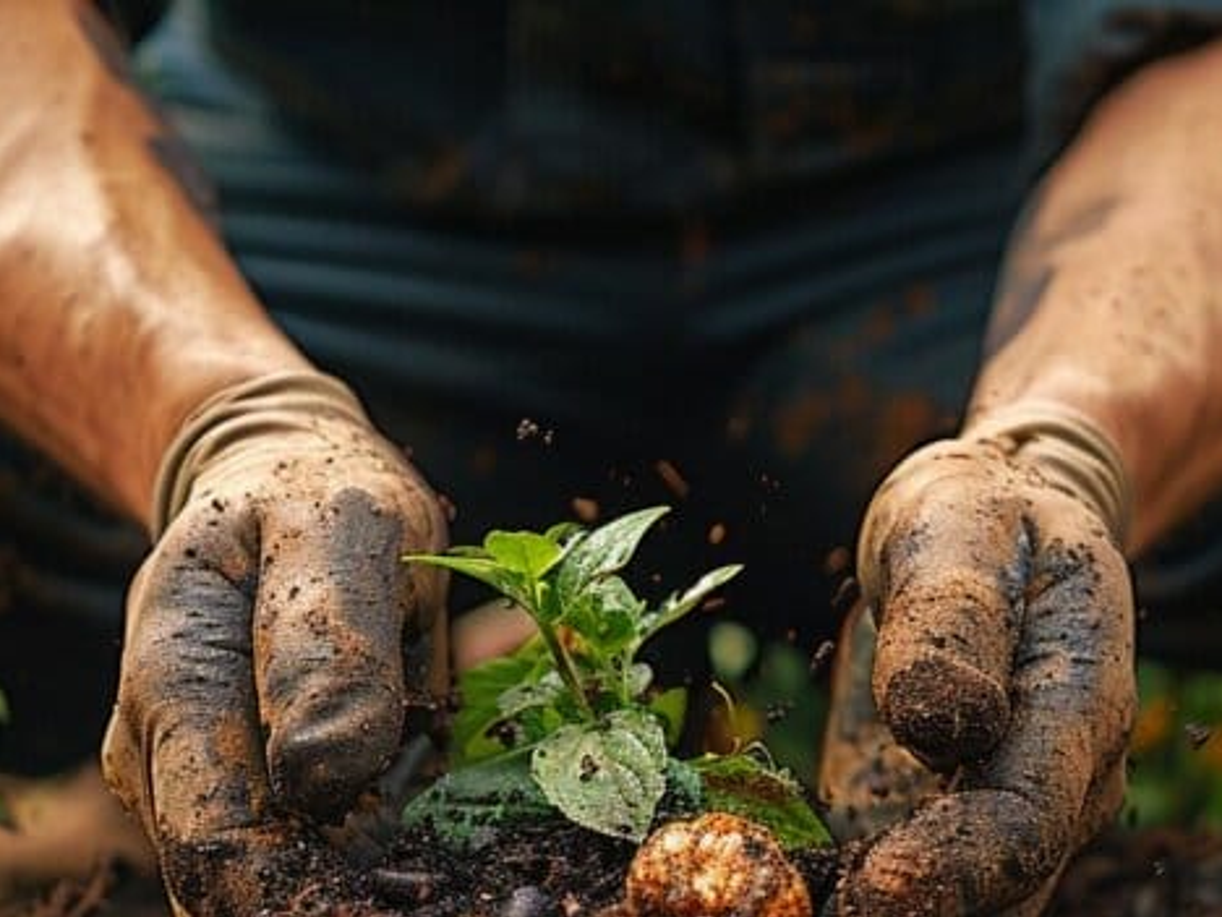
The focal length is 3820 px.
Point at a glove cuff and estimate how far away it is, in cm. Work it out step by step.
Location: (249, 424)
Edge pixels: (157, 474), (340, 380)
Span in the image = sqrt((340 - 157)**2 + (474 - 380)**2) = 206 px
Real span ~ 6.4 cm
Depth = focal length * real span / span in the image = 3820 * 6.4 / 206 = 118.7 cm
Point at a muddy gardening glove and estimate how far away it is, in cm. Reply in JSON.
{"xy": [975, 706], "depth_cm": 106.7}
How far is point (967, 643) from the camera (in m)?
1.074
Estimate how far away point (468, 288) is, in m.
1.539
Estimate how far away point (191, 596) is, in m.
1.109
